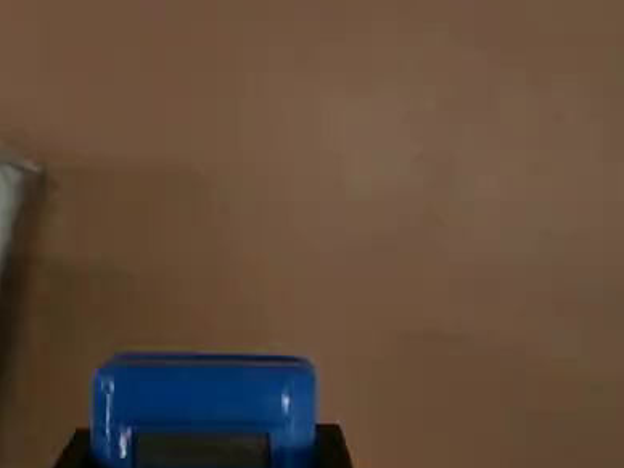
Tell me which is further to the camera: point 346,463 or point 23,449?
point 23,449

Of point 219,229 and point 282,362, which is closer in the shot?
point 282,362

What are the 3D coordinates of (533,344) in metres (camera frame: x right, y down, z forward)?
(0.122, 0.062, 0.363)

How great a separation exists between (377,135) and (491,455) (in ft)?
0.633

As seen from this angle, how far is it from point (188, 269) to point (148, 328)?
1.52 inches

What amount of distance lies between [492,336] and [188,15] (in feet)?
0.785

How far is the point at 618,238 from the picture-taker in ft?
1.194

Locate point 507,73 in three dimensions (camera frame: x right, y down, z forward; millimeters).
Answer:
(103, -86, 344)

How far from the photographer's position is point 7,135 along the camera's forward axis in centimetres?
30.4

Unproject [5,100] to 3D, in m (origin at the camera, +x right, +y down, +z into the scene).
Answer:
(-0.156, -0.068, 0.302)

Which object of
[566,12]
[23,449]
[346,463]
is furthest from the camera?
[566,12]

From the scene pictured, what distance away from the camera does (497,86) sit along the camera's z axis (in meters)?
0.344

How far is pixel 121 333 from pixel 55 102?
126 millimetres

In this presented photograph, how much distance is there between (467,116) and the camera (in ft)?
1.124

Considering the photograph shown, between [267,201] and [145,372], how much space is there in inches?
8.11

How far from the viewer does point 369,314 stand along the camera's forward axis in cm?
34.6

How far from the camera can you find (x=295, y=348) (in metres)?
0.342

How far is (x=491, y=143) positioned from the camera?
34.7cm

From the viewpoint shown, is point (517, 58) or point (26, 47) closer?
point (26, 47)

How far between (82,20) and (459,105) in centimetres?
20.1

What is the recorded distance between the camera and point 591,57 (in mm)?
350

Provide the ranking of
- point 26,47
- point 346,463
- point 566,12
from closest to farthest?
1. point 346,463
2. point 26,47
3. point 566,12

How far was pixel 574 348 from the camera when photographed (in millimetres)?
366
